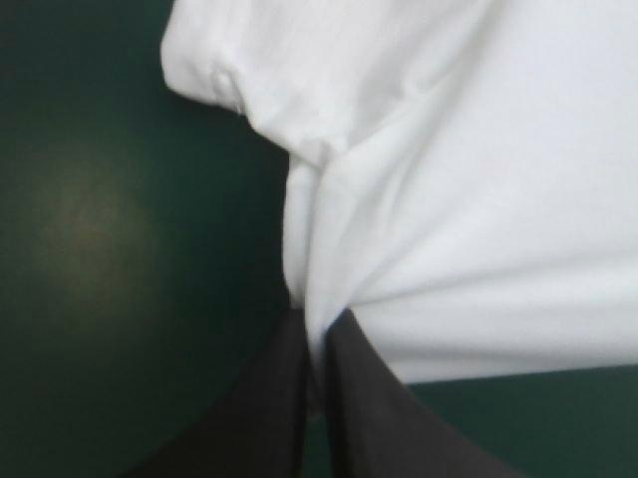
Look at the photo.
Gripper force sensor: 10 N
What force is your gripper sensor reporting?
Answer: My gripper force sensor is reporting 10 N.
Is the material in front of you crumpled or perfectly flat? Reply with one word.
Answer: Crumpled
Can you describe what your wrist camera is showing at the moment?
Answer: I see a piece of white cloth with folds and creases, lying over a dark green surface. Dark gripper fingers reach in from the bottom of the view, with their tips at the cloth's edge. The picture is somewhat blurry, and there is a faint pale glow on the surface at the left.
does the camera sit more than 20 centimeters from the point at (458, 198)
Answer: Nope
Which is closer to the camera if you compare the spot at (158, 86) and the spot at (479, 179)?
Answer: The spot at (479, 179)
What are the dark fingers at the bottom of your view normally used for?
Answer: They are normally used for gripping and holding objects.
